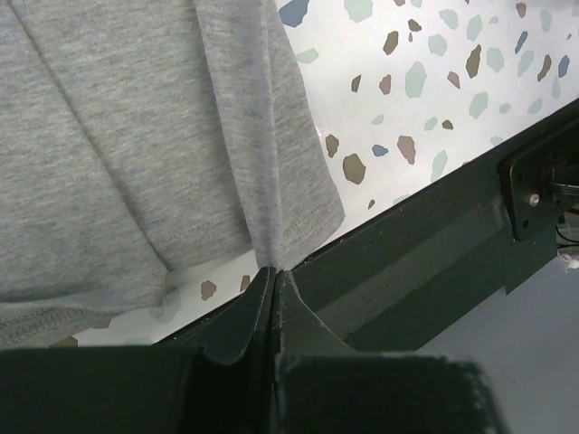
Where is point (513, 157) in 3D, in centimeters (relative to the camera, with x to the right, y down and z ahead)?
(15.6, -4.5, 25.0)

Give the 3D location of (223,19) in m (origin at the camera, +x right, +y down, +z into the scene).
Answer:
(-0.032, -0.089, 0.154)

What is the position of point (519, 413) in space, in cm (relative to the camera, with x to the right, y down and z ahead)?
(22.7, 19.6, 35.2)

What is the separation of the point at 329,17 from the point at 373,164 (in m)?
0.08

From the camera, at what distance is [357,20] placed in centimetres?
18.7

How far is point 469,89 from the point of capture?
231 millimetres

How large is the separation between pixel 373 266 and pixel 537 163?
0.15m

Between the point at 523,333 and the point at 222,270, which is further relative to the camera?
the point at 523,333

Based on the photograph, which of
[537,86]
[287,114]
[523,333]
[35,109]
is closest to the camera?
[35,109]

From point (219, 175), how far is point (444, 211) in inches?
6.19

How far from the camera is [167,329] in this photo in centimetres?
18.3

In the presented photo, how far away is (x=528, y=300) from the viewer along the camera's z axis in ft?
1.01

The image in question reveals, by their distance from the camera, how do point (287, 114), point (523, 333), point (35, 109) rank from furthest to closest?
point (523, 333)
point (287, 114)
point (35, 109)

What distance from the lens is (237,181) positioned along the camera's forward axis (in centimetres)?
17.3

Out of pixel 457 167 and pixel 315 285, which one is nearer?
pixel 315 285

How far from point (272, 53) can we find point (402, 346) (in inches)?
8.19

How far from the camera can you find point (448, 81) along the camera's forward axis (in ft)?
0.73

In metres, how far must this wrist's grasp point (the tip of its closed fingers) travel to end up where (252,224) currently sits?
0.04

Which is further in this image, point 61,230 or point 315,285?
point 315,285

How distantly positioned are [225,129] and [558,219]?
0.28 meters

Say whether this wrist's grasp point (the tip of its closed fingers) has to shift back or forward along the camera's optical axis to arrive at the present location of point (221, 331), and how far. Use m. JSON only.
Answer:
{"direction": "back", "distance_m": 0.064}

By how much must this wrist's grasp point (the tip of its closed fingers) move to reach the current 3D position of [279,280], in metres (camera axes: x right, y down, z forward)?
(0.002, -0.002, -0.019)

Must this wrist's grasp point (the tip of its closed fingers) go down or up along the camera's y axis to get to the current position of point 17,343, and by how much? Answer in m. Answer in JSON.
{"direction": "down", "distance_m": 0.030}

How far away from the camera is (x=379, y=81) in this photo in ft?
0.66

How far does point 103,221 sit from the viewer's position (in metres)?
0.16

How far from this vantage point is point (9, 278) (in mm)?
145
